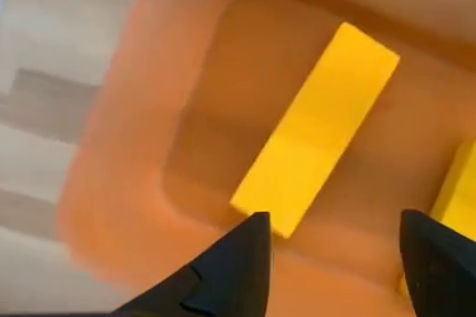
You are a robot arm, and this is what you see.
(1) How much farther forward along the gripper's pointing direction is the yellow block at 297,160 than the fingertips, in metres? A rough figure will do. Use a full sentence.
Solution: The yellow block at 297,160 lies ahead of the gripper tips, along the gripper axis, by 0.07 m.
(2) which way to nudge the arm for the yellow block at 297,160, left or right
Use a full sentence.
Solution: In the photo, the yellow block at 297,160 is found to the left of the gripper.
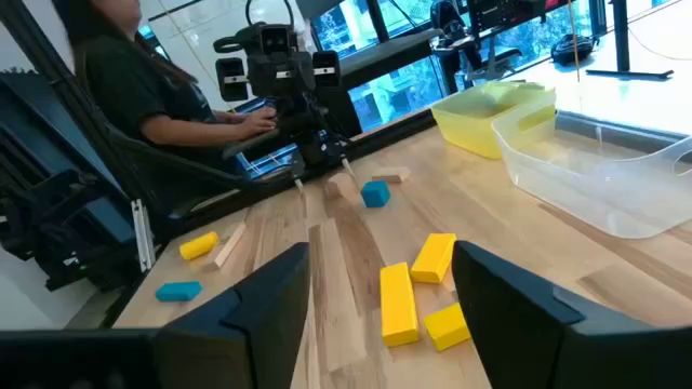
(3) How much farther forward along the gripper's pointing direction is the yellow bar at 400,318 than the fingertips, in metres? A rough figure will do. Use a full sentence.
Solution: The yellow bar at 400,318 lies ahead of the gripper tips, along the gripper axis, by 0.15 m.
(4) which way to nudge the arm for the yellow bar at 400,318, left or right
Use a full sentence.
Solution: In the photo, the yellow bar at 400,318 is found to the right of the gripper.
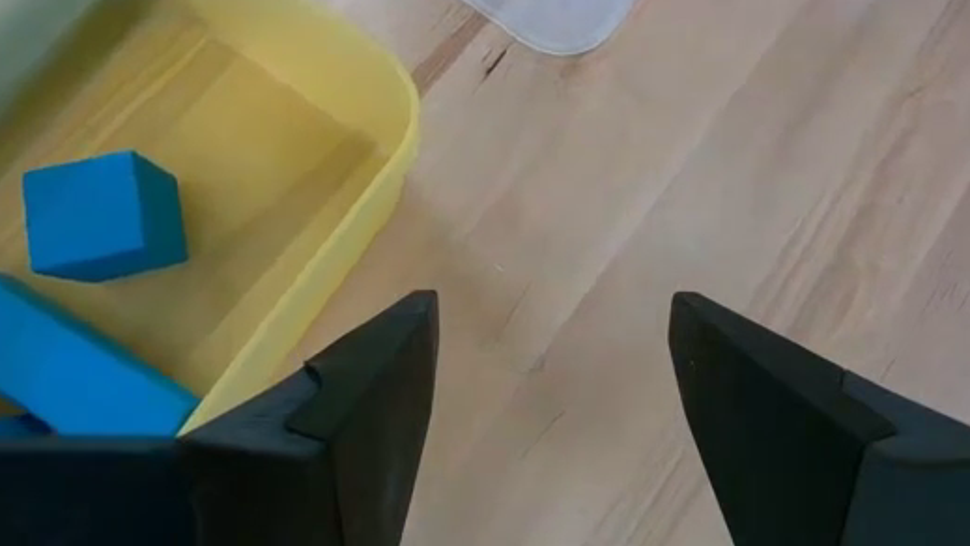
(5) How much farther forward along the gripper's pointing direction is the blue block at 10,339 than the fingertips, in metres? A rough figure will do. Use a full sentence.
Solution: The blue block at 10,339 lies ahead of the gripper tips, along the gripper axis, by 0.05 m.
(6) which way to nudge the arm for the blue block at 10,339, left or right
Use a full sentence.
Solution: In the photo, the blue block at 10,339 is found to the left of the gripper.
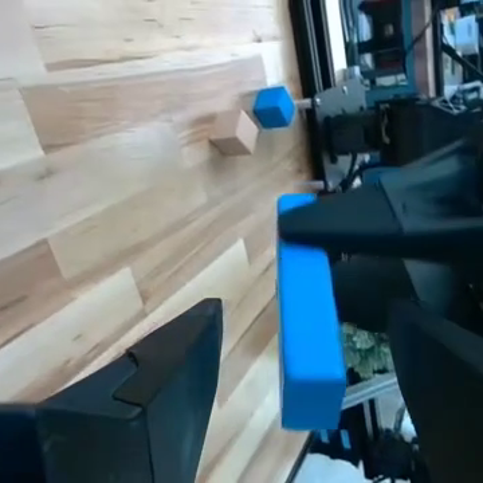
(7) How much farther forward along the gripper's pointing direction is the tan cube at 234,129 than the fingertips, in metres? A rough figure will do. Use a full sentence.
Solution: The tan cube at 234,129 lies ahead of the gripper tips, along the gripper axis, by 0.29 m.
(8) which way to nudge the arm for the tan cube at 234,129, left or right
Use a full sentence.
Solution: In the photo, the tan cube at 234,129 is found to the left of the gripper.
